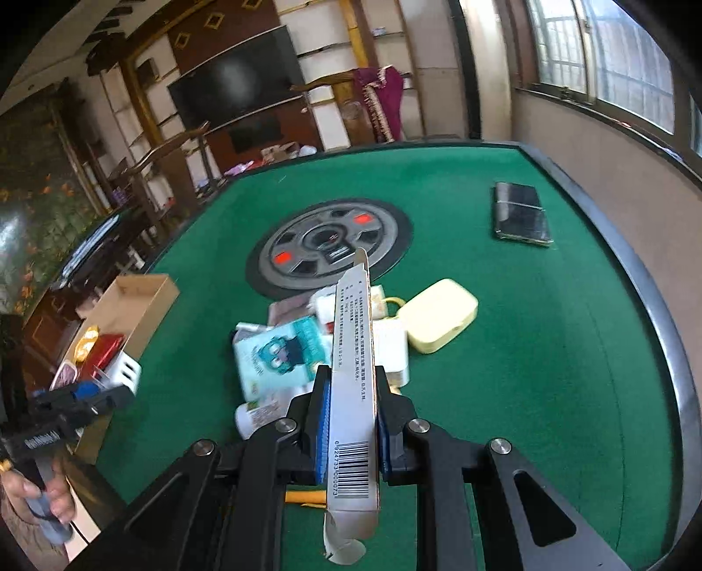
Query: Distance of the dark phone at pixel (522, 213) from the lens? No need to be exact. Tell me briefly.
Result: Roughly 12 inches.
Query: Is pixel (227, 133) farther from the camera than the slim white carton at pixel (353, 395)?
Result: Yes.
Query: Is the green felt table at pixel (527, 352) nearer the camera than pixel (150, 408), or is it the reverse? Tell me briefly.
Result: That would be the green felt table at pixel (527, 352).
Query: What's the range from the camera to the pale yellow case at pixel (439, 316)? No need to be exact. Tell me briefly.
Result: Somewhere near 8 inches.
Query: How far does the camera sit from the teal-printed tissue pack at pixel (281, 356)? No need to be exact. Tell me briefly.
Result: Its depth is about 8 inches.
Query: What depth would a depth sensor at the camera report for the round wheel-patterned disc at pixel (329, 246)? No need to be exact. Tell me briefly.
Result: The depth is 14 inches.
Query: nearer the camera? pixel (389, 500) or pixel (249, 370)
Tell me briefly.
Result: Pretty sure it's pixel (389, 500).
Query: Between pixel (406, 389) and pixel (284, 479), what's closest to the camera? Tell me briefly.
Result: The closer one is pixel (284, 479).
